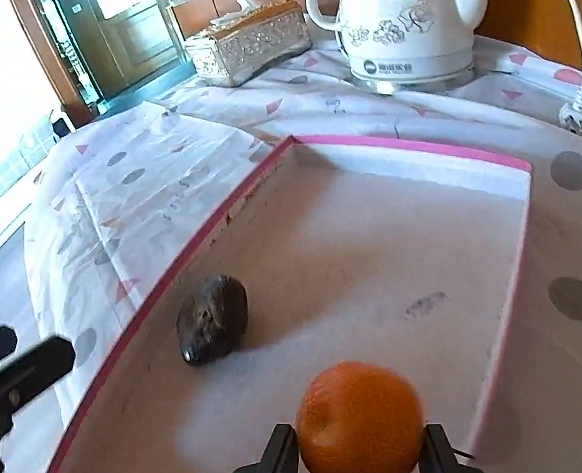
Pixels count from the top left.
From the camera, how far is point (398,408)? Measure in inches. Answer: 3.6 inches
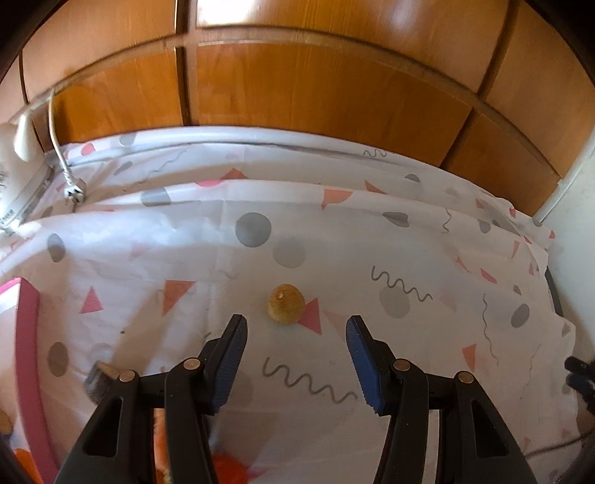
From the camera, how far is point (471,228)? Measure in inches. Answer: 8.3 inches
